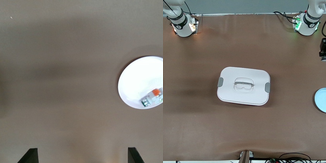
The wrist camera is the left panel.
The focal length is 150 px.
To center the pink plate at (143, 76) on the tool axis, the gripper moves 17.7 centimetres right and 8.0 centimetres up.
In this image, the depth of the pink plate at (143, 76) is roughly 49.1 centimetres.
